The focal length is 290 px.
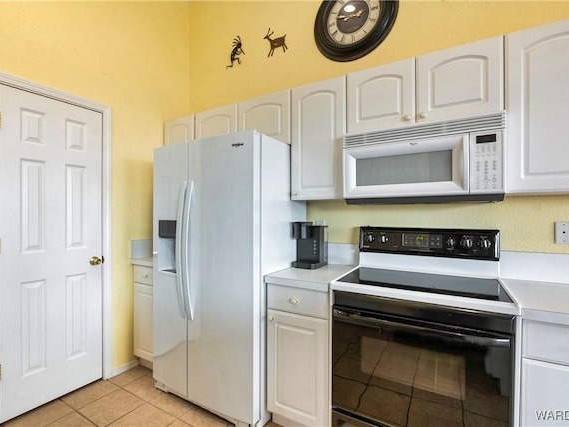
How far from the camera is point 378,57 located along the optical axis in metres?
2.05

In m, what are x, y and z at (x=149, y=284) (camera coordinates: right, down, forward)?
(-1.09, 0.57, 2.24)

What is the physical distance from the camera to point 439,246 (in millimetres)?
1803

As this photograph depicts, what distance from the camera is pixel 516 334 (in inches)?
47.5

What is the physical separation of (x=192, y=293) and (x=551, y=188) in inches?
78.3

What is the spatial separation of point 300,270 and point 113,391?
1637mm

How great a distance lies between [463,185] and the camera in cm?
152

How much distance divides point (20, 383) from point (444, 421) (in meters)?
2.42

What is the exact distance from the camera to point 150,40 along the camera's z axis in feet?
8.41

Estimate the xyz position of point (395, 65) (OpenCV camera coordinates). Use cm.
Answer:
(63, -85, 168)

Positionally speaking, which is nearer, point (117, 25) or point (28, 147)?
point (28, 147)

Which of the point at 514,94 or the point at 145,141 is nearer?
the point at 514,94

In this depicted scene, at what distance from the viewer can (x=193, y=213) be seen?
1.83 m

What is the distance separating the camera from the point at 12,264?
1.70 meters

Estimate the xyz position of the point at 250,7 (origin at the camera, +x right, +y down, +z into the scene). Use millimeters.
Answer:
(-319, -1885, 2610)

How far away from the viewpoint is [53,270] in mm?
1892

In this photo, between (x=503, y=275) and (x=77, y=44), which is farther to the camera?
(x=77, y=44)

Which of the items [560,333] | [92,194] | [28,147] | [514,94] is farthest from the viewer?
[92,194]

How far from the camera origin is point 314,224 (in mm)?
2028

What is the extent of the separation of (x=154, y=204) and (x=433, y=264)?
1924 mm

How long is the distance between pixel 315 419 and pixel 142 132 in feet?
8.23

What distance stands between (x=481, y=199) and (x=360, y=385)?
1.16 metres

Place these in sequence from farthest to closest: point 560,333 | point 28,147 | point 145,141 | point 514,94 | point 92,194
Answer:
point 145,141, point 92,194, point 28,147, point 514,94, point 560,333
